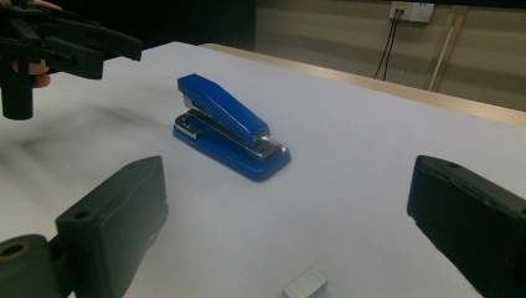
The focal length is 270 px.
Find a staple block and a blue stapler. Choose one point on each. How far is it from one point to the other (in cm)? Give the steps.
Staple block: pixel (308, 286), depth ≈ 15.7 cm
Blue stapler: pixel (217, 127), depth ≈ 26.5 cm
Difference in the image plane ≈ 12.3 cm
Depth difference = 26.5 − 15.7 = 10.8 cm
Straight-line distance = √(difference in the image plane² + depth difference²) = √(12.3² + 10.8²) = 16.4 cm
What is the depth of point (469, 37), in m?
1.135
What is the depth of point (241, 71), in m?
0.458
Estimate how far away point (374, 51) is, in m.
1.341
